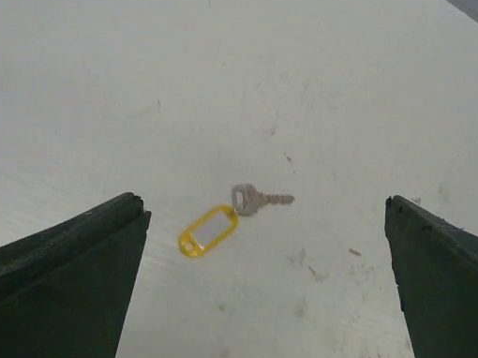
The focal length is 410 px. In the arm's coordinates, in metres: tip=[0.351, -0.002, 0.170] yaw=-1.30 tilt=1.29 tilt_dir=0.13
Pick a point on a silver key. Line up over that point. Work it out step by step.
Silver key: pixel (247, 202)
Spot straight below the gripper: (172, 254)
Error right in the image ≈ 0.054 m
Error up in the image ≈ 0.043 m
Image right, in the arm's axes = (cos(yaw), sin(yaw)) = (cos(-1.30), sin(-1.30)) = (0.267, -0.964)
Image up, in the arm's axes = (-sin(yaw), cos(yaw)) = (0.964, 0.267)
Move = error right × image right + error up × image up = 0.054 × (0.267, -0.964) + 0.043 × (0.964, 0.267) = (0.056, -0.041) m
Target = tip + move = (0.351, -0.002) + (0.056, -0.041) = (0.407, -0.043) m
Length of the move = √(0.056² + (-0.041)²) = 0.069 m
Lined up before moving (within 0.02 m)? 0.069 ≥ 0.02, so no
